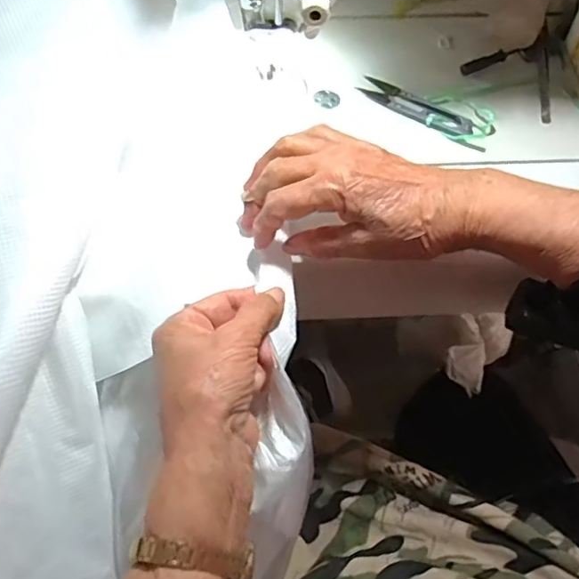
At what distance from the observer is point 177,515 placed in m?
0.27

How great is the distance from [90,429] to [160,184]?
16.5cm

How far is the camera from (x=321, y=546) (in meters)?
0.48

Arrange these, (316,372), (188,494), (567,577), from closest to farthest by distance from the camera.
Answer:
(188,494)
(567,577)
(316,372)

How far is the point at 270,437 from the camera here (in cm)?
33.0

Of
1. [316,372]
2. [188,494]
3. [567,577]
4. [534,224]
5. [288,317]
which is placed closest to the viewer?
[188,494]

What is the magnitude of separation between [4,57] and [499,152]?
34.3 cm

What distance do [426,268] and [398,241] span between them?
8.8cm

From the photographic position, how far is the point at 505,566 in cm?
42.4

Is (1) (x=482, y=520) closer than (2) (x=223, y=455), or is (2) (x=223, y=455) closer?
(2) (x=223, y=455)

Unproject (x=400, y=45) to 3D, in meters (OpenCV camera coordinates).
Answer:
(0.097, -0.212, 0.479)

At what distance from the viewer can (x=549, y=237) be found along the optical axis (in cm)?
30.4

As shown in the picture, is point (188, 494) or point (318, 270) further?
point (318, 270)

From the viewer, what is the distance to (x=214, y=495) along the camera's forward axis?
27.3 cm

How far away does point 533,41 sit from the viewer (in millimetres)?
447

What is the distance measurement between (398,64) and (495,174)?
18.9 cm

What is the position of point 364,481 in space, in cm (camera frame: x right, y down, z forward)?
(6.6, 16.8, 50.6)

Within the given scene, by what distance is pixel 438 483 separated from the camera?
465mm

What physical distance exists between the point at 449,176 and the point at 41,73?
0.25 meters

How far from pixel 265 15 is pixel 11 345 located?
262mm

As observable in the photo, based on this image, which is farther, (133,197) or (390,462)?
(390,462)

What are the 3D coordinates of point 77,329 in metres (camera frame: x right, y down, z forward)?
(-0.129, 0.024, 0.356)

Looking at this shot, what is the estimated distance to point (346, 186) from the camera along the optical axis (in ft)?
1.04
